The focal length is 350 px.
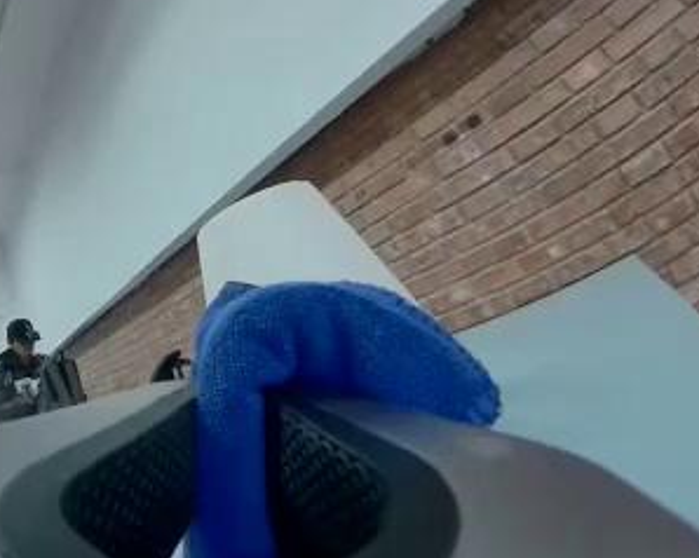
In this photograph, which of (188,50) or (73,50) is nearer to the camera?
(188,50)

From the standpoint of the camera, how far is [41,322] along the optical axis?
2.687 metres

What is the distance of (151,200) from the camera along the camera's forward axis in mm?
1333

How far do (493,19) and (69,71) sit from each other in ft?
7.882

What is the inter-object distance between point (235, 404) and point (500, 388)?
59.0cm

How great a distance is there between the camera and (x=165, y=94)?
116.3 centimetres

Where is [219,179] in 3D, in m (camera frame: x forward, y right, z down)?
(1.116, -0.434, -0.338)

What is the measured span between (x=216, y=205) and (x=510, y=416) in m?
1.060

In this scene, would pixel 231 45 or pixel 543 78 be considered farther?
pixel 231 45

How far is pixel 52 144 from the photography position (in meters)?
1.821

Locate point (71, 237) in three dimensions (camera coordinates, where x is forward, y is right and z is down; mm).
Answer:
(1874, -1832, -219)

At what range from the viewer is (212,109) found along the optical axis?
1.064 meters

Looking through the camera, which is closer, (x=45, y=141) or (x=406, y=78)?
(x=406, y=78)

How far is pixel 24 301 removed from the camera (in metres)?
2.933

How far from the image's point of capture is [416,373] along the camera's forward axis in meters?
0.115

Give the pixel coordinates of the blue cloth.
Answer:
(287, 359)

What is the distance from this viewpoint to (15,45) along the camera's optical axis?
1277 mm

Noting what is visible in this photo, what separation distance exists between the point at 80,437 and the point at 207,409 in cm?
3.6
